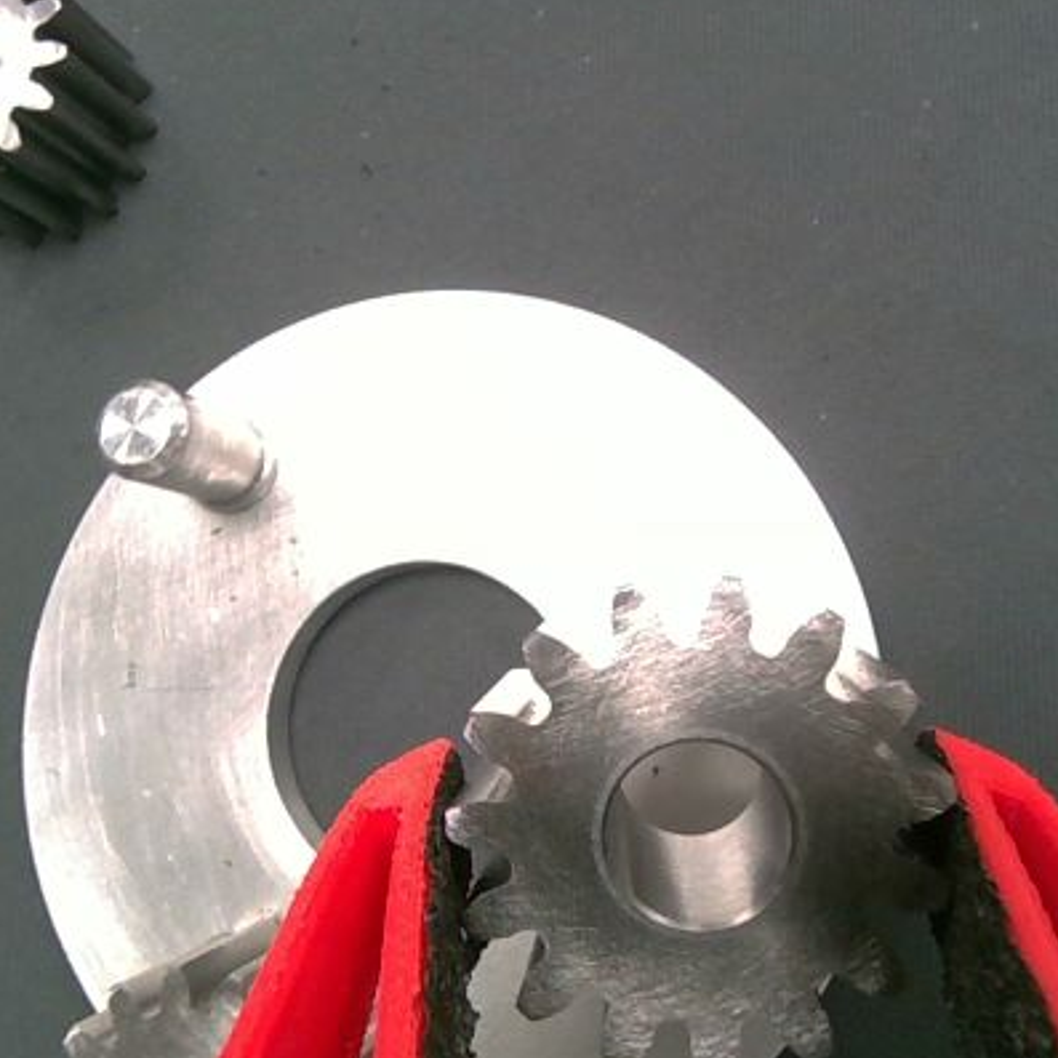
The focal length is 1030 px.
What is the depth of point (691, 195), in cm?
16.6
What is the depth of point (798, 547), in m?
0.148
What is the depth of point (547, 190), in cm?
17.1
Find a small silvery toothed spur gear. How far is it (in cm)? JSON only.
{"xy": [656, 880], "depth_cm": 8.6}
